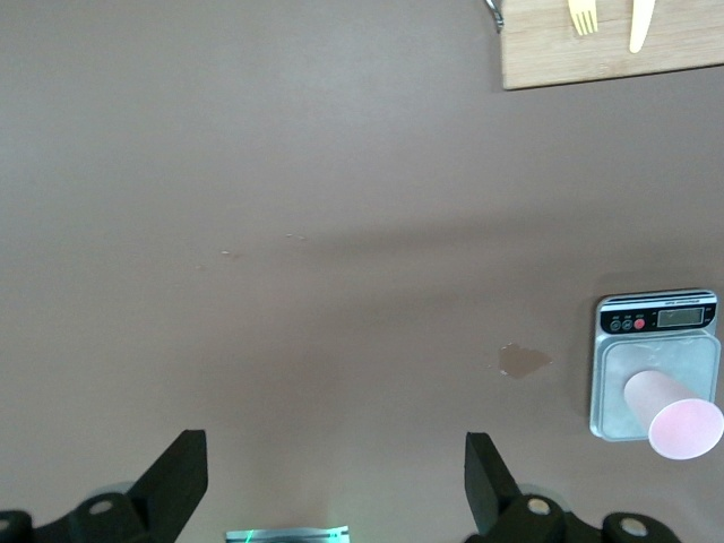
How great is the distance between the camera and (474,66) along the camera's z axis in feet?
1.584

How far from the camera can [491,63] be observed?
48.1cm

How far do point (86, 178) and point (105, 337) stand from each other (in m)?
0.213

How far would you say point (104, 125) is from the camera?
1.684 feet

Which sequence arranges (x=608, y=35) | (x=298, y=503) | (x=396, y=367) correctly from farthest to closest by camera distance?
(x=298, y=503) > (x=396, y=367) > (x=608, y=35)

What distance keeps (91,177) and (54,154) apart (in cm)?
4.8

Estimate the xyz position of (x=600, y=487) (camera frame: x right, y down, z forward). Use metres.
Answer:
(0.343, 0.308, 0.636)

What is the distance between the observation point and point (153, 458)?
2.127ft

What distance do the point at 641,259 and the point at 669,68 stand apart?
216mm

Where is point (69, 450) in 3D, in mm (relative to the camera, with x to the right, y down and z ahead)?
(-442, 261, 649)

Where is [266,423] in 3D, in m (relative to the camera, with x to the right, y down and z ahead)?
(-0.141, 0.210, 0.624)

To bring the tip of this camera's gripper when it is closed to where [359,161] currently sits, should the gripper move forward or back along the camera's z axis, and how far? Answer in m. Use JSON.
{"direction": "forward", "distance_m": 0.352}

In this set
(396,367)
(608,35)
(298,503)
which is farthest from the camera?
(298,503)

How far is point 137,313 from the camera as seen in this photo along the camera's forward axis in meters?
0.582

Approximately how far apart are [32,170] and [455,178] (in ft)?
1.688

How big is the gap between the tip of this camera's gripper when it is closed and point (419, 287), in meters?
0.405

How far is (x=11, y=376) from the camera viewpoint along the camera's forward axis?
616 millimetres

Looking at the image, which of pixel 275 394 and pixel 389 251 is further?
pixel 275 394

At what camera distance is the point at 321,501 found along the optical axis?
660 mm

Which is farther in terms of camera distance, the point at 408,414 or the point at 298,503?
the point at 298,503

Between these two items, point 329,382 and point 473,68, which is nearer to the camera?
point 473,68

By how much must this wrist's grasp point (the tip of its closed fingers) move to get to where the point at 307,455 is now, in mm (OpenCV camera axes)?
(-75, 198, 473)

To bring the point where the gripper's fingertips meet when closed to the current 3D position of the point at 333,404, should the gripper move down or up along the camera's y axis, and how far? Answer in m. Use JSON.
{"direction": "down", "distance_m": 0.116}

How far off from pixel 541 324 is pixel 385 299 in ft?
0.674

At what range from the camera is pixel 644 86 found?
0.482m

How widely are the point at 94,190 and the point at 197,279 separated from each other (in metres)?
0.164

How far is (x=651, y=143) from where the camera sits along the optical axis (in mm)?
499
